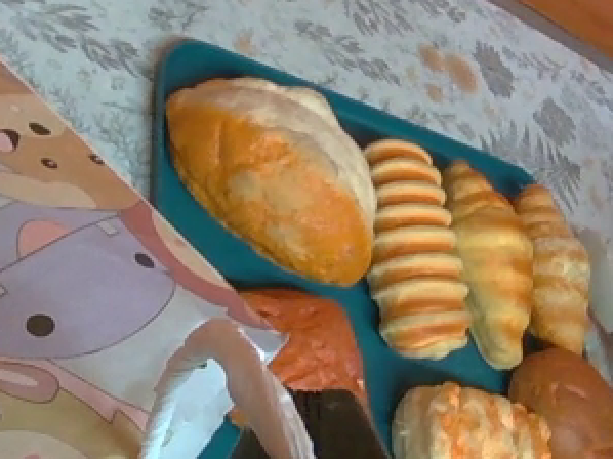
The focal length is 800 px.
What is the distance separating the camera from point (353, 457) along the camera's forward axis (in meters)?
0.075

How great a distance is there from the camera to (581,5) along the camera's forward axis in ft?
2.930

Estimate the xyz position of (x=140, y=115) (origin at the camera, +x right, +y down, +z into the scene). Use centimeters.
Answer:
(-9.6, -6.6, 45.8)

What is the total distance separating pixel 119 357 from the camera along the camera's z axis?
0.543 feet

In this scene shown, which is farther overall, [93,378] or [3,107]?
[3,107]

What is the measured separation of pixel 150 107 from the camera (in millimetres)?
465

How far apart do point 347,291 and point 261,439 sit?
1.401 ft

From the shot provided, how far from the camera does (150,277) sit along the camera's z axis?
18.8 cm

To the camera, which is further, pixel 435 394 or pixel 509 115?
pixel 509 115

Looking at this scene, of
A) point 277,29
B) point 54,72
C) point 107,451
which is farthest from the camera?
point 277,29

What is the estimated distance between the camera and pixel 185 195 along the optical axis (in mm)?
449

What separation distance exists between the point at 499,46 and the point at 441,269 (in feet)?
1.157

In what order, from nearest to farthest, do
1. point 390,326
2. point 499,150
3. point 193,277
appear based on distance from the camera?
point 193,277
point 390,326
point 499,150

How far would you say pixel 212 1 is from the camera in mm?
533

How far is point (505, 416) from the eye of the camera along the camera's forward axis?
1.629 feet

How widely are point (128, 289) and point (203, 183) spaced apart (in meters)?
0.266

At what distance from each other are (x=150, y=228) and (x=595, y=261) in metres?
0.608

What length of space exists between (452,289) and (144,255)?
342mm

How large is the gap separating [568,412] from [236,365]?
0.490m

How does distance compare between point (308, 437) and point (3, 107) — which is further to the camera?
point (3, 107)

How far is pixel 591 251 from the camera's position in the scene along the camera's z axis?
0.735 metres

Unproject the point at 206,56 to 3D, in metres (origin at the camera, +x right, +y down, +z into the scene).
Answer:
(-0.064, -0.110, 0.501)

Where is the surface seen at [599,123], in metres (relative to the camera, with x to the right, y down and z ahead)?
(0.313, -0.113, 0.853)
